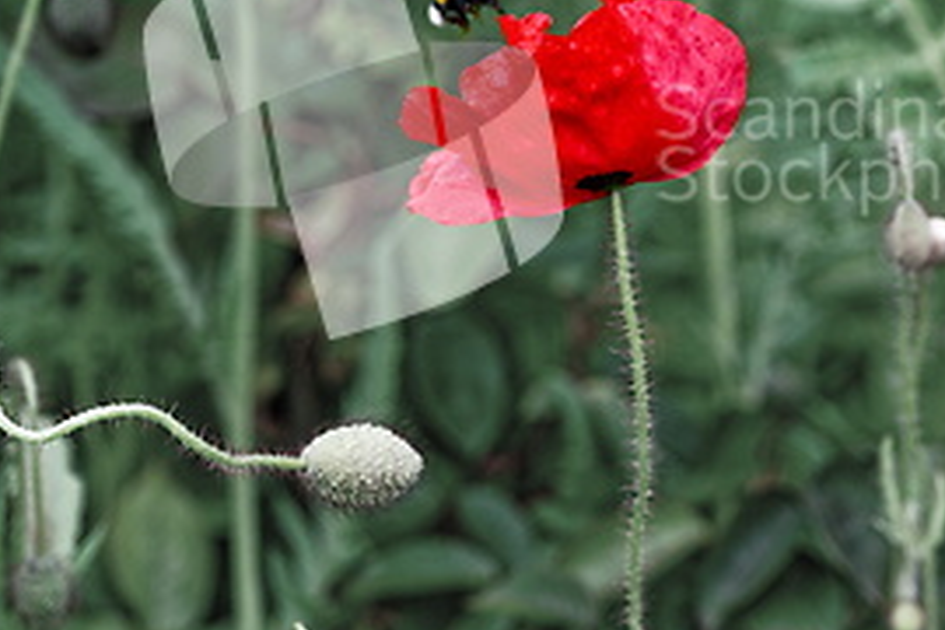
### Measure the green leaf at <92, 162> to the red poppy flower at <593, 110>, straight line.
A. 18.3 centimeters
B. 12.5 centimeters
A

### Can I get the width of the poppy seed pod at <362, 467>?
1.4 centimeters

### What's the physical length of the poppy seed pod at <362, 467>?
2.0 centimeters

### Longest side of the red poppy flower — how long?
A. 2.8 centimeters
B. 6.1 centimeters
B

